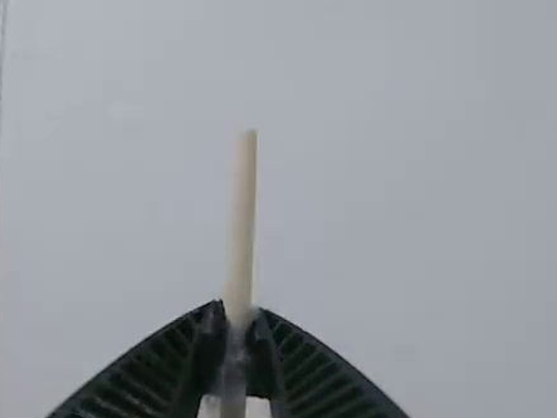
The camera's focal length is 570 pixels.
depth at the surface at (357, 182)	379 mm
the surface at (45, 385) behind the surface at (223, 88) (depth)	80 mm
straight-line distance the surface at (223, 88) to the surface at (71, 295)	225 mm
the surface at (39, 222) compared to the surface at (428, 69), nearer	the surface at (428, 69)
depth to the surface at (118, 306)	468 mm
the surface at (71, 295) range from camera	490 mm
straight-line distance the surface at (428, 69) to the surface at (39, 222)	356 mm
